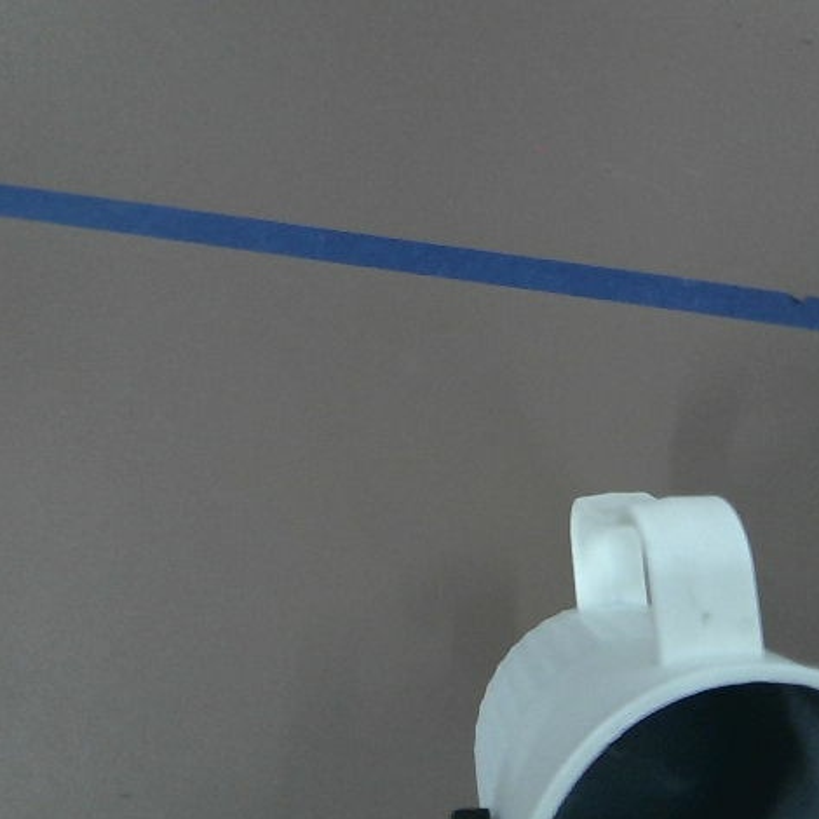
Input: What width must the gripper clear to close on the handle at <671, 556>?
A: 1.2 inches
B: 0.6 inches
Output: A
